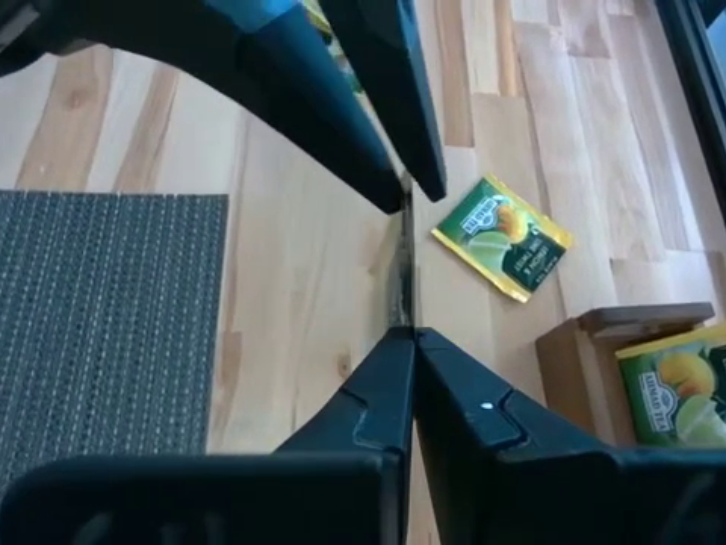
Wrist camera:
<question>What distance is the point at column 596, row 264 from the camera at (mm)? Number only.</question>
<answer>331</answer>
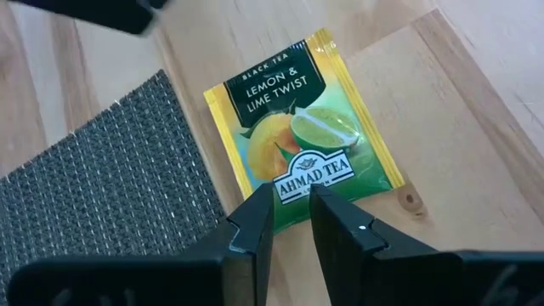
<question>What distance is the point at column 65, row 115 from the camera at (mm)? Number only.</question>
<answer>169</answer>
